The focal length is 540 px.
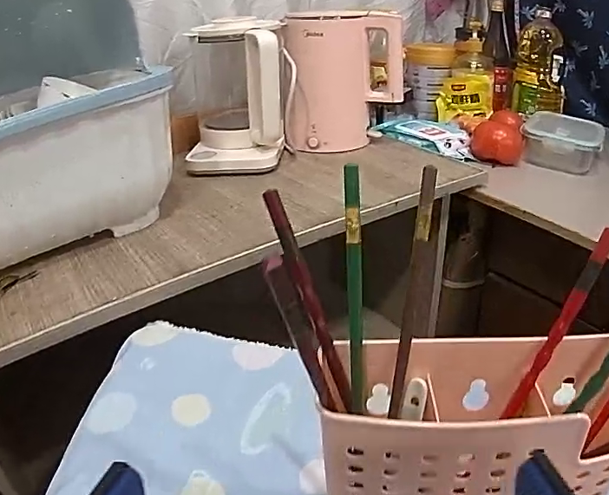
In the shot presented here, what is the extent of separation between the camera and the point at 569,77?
121.5cm

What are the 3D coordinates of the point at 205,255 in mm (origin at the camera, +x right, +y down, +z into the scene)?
(-107, 7, 569)

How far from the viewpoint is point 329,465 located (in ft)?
0.87

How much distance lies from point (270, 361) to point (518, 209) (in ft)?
1.51

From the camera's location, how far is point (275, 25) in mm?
760

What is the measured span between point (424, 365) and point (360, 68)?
25.14 inches

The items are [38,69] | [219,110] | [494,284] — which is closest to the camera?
[38,69]

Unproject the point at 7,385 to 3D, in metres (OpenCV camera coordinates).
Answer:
(-0.385, 0.165, 0.594)

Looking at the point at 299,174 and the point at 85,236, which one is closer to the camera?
the point at 85,236

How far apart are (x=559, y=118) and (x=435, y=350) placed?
0.83m

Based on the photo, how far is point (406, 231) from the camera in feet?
2.98

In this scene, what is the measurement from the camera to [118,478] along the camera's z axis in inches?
3.59

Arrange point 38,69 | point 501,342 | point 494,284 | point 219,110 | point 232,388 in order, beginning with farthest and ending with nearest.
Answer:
point 494,284, point 219,110, point 38,69, point 232,388, point 501,342

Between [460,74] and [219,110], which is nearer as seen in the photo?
[219,110]

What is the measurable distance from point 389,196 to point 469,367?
0.43 meters

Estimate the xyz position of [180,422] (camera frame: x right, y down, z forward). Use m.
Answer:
(-0.104, 0.142, 0.414)

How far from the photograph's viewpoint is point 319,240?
24.64 inches

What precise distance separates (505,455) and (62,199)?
49.4 cm

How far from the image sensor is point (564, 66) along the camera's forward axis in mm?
1218

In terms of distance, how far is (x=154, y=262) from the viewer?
1.846 ft

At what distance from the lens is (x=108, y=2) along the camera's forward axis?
611 mm

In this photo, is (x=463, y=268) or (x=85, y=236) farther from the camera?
(x=463, y=268)

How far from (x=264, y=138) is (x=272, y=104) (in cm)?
5.5
